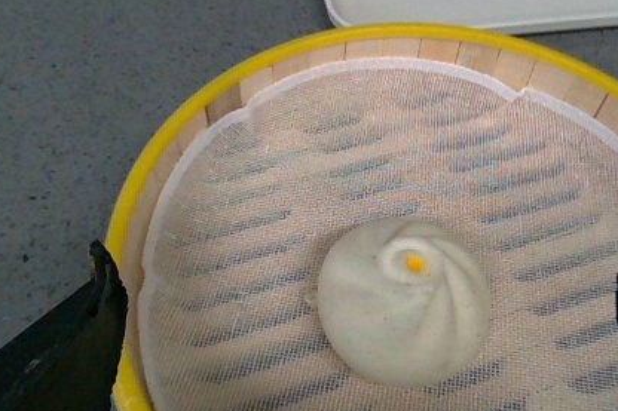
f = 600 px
the steamer basket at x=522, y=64 left-right relation to gripper: right
axial distance tip to the steamer basket: 170 mm
